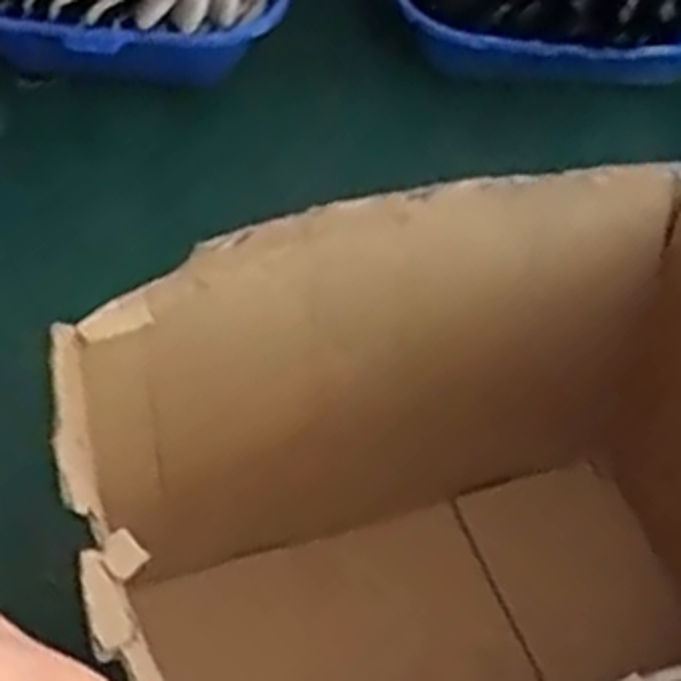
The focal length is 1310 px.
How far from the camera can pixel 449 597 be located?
1.489 meters

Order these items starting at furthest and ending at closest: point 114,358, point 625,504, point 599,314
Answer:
1. point 625,504
2. point 599,314
3. point 114,358

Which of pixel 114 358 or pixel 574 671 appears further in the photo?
pixel 574 671

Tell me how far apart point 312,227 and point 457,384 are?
1.243 ft

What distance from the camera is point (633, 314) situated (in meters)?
1.426

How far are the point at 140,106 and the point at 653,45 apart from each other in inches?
30.68

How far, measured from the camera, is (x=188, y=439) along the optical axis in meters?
1.399

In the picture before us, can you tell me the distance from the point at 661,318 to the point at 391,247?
1.077 ft

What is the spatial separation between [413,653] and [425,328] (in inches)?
14.02

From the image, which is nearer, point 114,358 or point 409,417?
point 114,358

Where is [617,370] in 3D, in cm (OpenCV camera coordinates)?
(31.9, 3.4, 150.3)

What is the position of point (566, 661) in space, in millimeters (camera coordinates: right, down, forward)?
(248, 352, 1446)

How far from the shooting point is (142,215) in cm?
198.1

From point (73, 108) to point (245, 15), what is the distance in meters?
0.299

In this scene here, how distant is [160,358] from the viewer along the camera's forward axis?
1.278 m

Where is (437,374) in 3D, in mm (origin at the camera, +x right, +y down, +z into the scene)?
(109, 38, 1471)

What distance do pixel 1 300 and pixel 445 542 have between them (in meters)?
0.818

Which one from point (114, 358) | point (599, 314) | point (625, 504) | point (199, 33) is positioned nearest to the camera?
point (114, 358)

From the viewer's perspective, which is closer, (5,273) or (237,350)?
(237,350)

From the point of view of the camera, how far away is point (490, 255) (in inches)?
51.76

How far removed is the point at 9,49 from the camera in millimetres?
1948

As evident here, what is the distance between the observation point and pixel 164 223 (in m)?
1.987

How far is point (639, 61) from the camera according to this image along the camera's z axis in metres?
1.957
